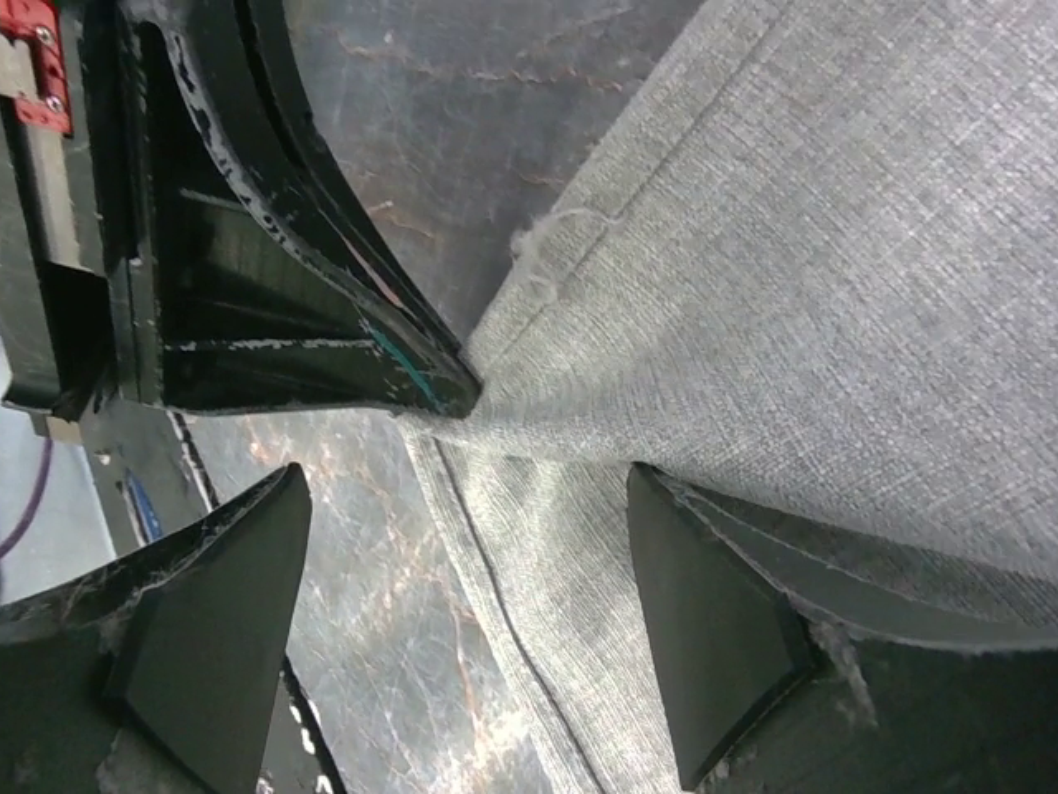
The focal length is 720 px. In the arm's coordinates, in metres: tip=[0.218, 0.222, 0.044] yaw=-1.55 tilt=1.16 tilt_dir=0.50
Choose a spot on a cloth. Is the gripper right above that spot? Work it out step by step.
Cloth: pixel (830, 310)
Where the gripper would land: (572, 474)
Offset right in the picture ≈ 0.062 m
Offset up in the picture ≈ 0.032 m
Picture right, in the arm's axes = (cos(yaw), sin(yaw)) = (cos(-1.55), sin(-1.55)) = (0.021, -1.000)
Picture up, in the arm's axes = (-sin(yaw), cos(yaw)) = (1.000, 0.021)
Move = offset right × picture right + offset up × picture up = 0.062 × (0.021, -1.000) + 0.032 × (1.000, 0.021) = (0.033, -0.061) m
New position = tip + move = (0.218, 0.222) + (0.033, -0.061) = (0.251, 0.161) m
Distance to move = √(0.033² + (-0.061)²) = 0.069 m
Lined up (within 0.02 m)? 0.069 ≥ 0.02, so no
